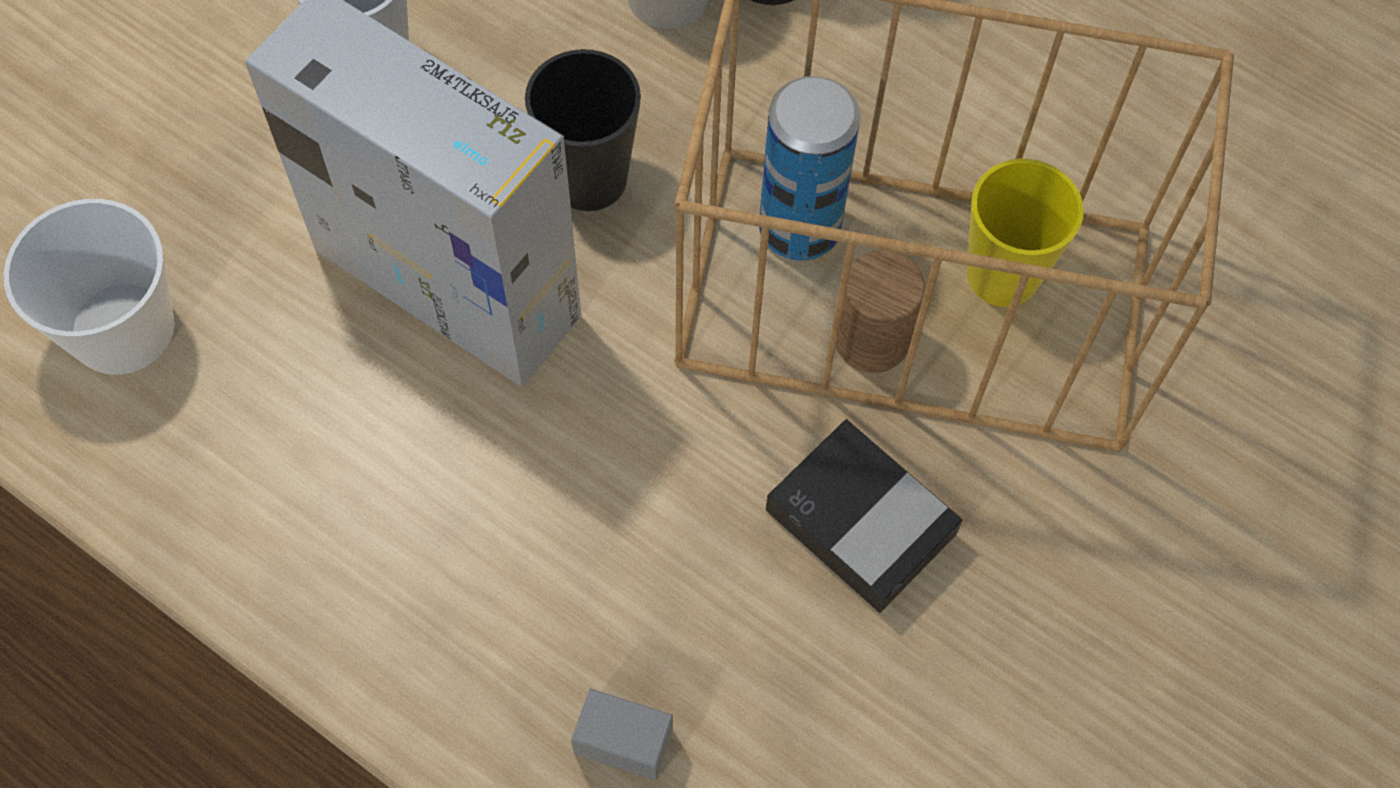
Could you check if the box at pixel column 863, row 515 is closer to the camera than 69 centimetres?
No.
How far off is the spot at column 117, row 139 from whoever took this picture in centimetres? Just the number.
114.6
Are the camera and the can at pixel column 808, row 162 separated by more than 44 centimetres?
Yes.
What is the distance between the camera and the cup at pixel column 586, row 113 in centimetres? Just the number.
111.6
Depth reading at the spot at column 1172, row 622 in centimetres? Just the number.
101.9
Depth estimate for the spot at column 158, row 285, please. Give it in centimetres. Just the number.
101.6
